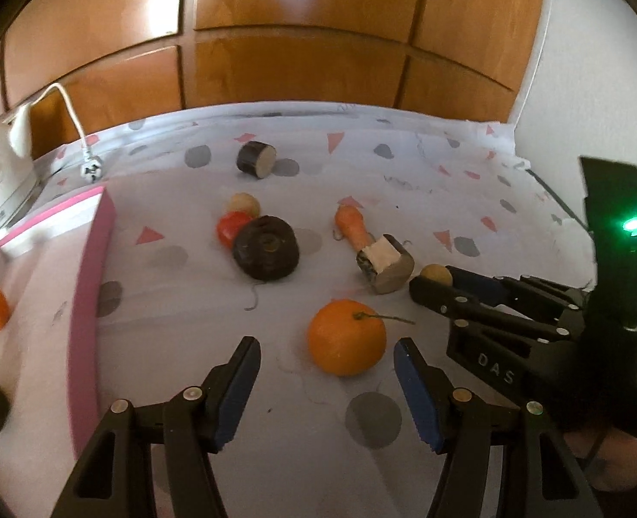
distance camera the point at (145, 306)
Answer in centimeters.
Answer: 14 cm
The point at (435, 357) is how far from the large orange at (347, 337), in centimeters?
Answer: 7 cm
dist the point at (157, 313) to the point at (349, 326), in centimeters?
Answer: 12 cm
